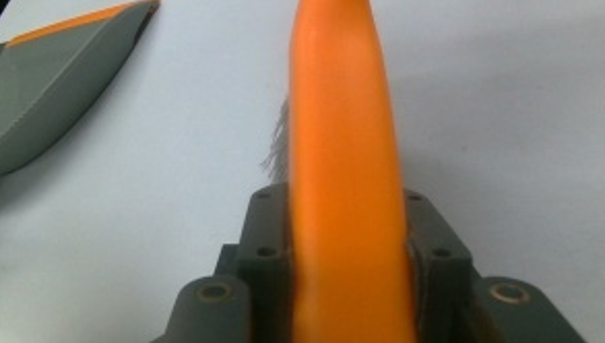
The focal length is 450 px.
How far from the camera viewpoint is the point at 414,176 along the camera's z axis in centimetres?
14.3

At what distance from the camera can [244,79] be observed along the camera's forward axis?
8.16 inches

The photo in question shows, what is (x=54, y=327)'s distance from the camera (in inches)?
7.49

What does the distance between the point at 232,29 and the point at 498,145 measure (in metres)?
0.150

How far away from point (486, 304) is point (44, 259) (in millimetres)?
219

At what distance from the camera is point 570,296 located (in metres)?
0.107

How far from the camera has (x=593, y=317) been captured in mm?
103

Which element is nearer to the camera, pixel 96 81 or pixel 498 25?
pixel 498 25

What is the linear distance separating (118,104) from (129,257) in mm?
102

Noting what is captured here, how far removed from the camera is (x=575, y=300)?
107mm

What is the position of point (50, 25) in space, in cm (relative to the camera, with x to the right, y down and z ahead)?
(-19.6, -11.3, 35.0)

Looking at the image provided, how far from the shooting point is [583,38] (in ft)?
0.454

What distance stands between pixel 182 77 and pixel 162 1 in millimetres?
83

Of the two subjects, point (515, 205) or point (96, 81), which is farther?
point (96, 81)

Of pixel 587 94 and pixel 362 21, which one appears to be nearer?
pixel 362 21

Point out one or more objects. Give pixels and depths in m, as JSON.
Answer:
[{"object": "handle", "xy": [341, 205], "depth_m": 0.078}]

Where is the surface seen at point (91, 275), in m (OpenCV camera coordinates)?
(-0.093, 0.046, 0.194)

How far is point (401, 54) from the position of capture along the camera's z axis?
17.0cm
